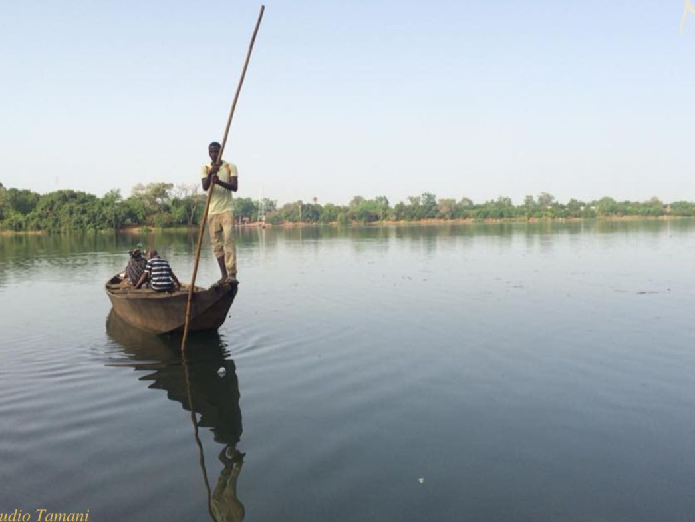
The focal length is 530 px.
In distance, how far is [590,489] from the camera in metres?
4.32

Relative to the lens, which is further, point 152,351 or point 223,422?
point 152,351

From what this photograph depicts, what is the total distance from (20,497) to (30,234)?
7038cm

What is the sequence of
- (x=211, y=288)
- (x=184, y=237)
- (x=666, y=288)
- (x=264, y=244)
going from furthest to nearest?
(x=184, y=237)
(x=264, y=244)
(x=666, y=288)
(x=211, y=288)

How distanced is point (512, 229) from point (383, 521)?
56.3 metres

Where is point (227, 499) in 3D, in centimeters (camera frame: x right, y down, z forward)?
(-95, 189, 427)

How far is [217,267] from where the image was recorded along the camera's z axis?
22347mm

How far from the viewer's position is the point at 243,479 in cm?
459

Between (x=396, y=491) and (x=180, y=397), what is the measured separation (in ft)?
11.8

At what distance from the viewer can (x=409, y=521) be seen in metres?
3.92

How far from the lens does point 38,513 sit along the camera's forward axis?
4.15 m

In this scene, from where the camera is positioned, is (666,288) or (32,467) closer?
(32,467)

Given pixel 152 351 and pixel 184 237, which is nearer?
pixel 152 351

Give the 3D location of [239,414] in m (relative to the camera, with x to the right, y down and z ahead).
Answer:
(-1.23, 1.76, 6.16)

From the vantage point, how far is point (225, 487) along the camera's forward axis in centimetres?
446

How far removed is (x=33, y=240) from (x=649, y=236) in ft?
170

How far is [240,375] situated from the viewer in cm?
766

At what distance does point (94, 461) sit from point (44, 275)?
1748cm

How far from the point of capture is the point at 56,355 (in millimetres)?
8820

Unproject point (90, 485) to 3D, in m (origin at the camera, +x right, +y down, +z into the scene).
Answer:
(-2.15, 1.88, 4.52)

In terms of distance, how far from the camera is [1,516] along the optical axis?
4084mm

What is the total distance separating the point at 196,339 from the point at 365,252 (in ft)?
64.6

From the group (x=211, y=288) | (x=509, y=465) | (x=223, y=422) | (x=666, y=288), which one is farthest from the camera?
(x=666, y=288)
